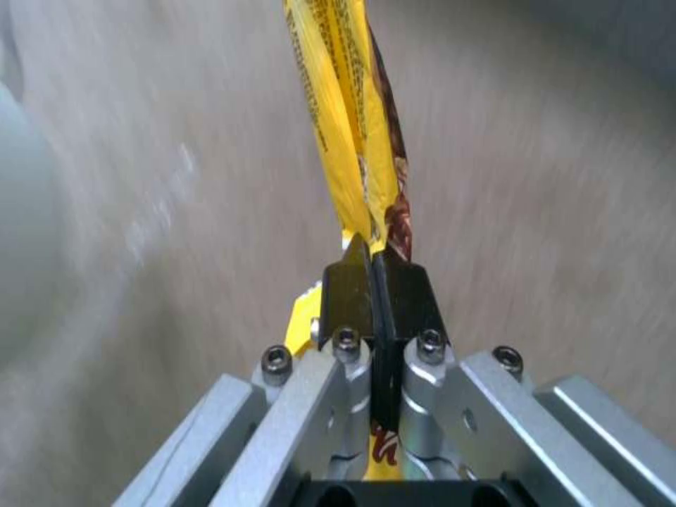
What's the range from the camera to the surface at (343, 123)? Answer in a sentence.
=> Along the camera's viewing axis, the surface at (343, 123) is 13 cm out.
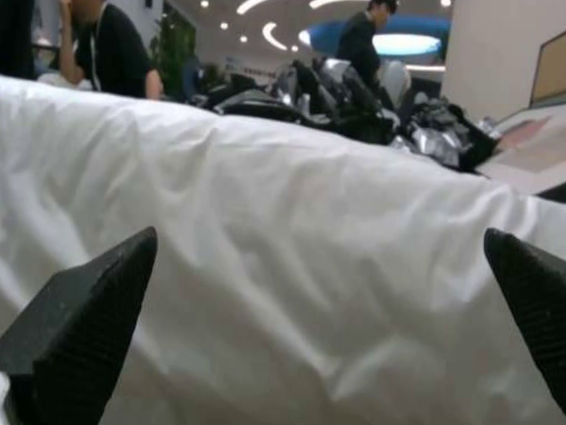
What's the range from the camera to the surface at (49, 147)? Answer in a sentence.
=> Along the camera's viewing axis, the surface at (49, 147) is 41 cm out.
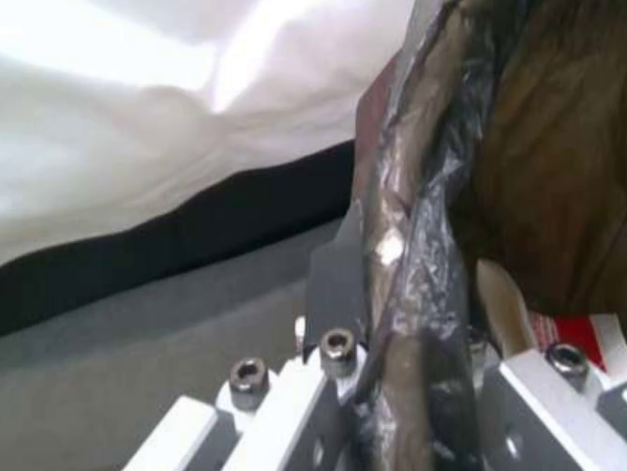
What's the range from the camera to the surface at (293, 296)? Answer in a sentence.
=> Along the camera's viewing axis, the surface at (293, 296) is 41 cm out.
